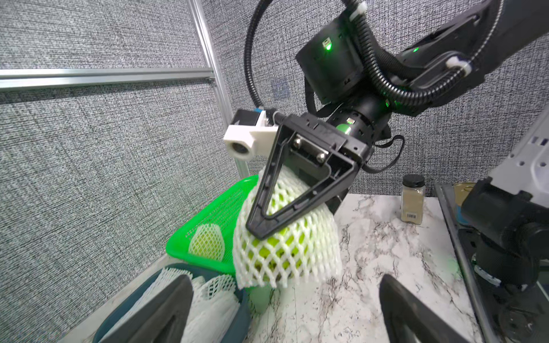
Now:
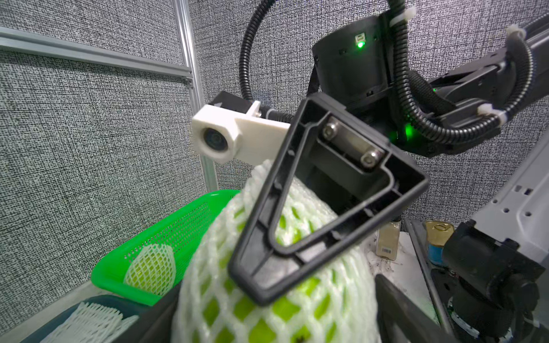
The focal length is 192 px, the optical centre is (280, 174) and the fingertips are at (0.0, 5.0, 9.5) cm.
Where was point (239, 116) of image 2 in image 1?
[252, 129]
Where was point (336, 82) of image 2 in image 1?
[320, 80]
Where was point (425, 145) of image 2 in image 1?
[408, 108]
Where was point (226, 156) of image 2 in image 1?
[249, 157]
